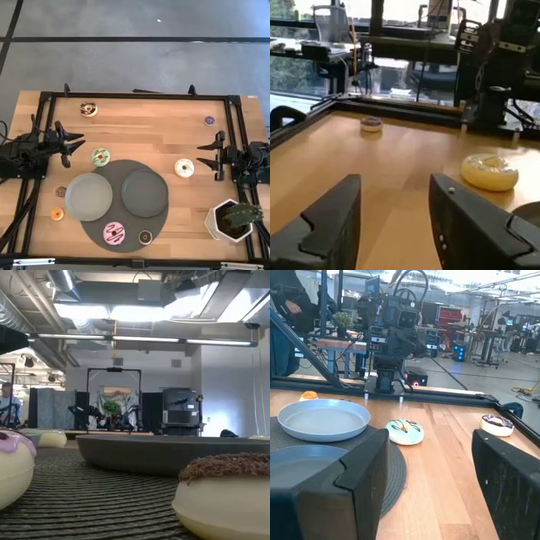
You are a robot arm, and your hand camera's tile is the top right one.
How wide does the cream donut near (490, 170) measure, in metres? Answer: 0.08 m
Depth to the cream donut near (490, 170), please. (in metres) Answer: 0.49 m
